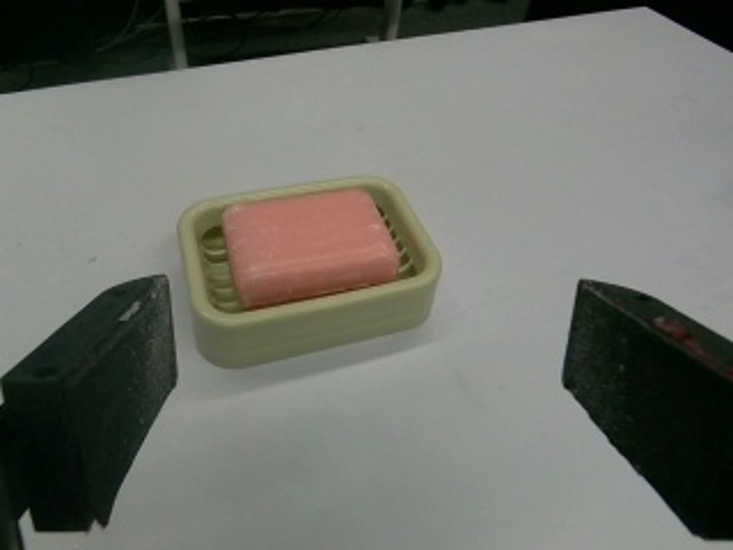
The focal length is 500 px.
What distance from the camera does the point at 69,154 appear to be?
314 millimetres

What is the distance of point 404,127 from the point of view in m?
0.382

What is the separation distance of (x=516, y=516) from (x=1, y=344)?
24.3 centimetres

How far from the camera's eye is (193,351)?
0.765 feet

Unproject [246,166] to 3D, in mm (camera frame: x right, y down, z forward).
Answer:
(-81, -73, 328)

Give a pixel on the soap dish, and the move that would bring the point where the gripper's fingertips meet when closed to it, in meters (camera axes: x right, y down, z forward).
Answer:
[312,315], offset (-0.023, 0.010, 0.107)

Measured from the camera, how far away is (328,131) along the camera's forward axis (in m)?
0.366

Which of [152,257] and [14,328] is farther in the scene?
[152,257]

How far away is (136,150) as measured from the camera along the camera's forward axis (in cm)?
32.6

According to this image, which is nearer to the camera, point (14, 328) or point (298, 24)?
point (14, 328)

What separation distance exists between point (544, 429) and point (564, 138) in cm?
25.0

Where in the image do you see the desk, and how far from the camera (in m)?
(523, 138), 0.390 m

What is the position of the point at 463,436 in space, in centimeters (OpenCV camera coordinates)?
(4.3, 7.2, 22.6)

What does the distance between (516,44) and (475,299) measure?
0.337 meters

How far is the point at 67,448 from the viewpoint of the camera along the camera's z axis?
0.060 meters

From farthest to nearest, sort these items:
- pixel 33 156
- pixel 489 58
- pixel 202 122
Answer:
pixel 489 58
pixel 202 122
pixel 33 156

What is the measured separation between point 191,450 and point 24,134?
0.264m

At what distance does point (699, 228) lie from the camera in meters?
0.345

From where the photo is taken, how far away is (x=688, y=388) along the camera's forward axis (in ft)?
0.240

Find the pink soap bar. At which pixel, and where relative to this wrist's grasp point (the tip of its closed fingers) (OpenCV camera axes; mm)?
(312, 246), offset (-24, -21, 113)
